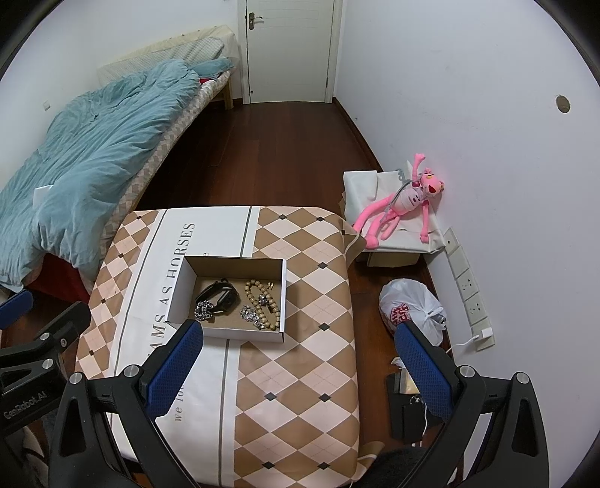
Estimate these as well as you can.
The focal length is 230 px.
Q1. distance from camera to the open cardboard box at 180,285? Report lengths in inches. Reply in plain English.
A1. In camera coordinates, the open cardboard box at 180,285 has a depth of 13.7 inches.

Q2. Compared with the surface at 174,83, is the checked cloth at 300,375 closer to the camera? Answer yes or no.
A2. yes

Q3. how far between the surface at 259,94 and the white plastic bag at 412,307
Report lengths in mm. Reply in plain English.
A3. A straight line from the surface at 259,94 to the white plastic bag at 412,307 would be 2348 millimeters long.

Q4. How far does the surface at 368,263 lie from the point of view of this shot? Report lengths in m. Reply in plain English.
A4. The surface at 368,263 appears at a camera distance of 0.859 meters.

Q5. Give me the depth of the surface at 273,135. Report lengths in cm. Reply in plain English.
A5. The distance from the camera to the surface at 273,135 is 159.2 centimeters.

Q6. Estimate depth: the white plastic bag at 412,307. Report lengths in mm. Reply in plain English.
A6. The depth of the white plastic bag at 412,307 is 680 millimeters.

